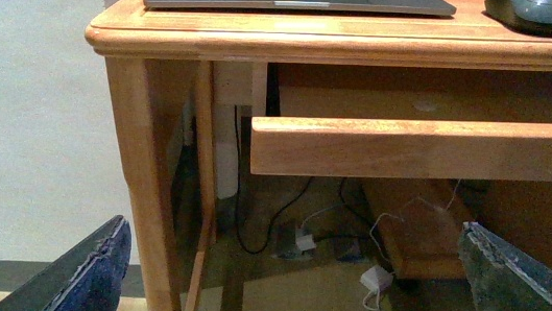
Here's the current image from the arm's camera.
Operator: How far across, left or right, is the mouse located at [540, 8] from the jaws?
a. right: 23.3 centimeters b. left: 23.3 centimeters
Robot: a.
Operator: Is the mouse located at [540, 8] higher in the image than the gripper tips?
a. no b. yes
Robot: b.
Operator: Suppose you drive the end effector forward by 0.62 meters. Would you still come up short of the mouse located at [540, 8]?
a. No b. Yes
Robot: a.
